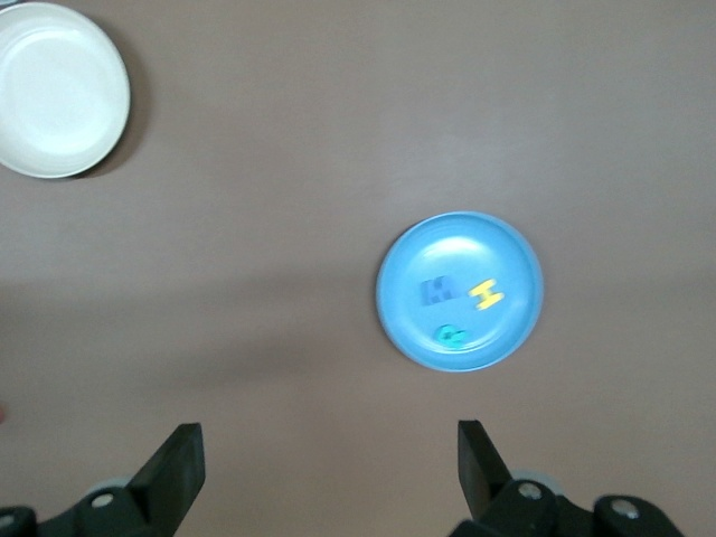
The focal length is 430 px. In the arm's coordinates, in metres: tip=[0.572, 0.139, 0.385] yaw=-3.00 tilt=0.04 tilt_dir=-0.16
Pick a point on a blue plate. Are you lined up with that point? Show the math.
Blue plate: pixel (461, 285)
Where the gripper would land: (361, 285)
Error right in the picture: about 0.125 m
Error up in the picture: about -0.001 m
Picture right, in the arm's axes = (cos(yaw), sin(yaw)) = (cos(-3.00), sin(-3.00)) = (-0.990, -0.141)
Picture up, in the arm's axes = (-sin(yaw), cos(yaw)) = (0.141, -0.990)
Move = error right * picture right + error up * picture up = 0.125 * (-0.990, -0.141) + (-0.001) * (0.141, -0.990) = (-0.124, -0.017) m
New position = tip + move = (0.572, 0.139) + (-0.124, -0.017) = (0.448, 0.122) m
Distance to move = sqrt((-0.124)^2 + (-0.017)^2) = 0.125 m
Lined up (within 0.02 m)? 0.125 >= 0.02, so no
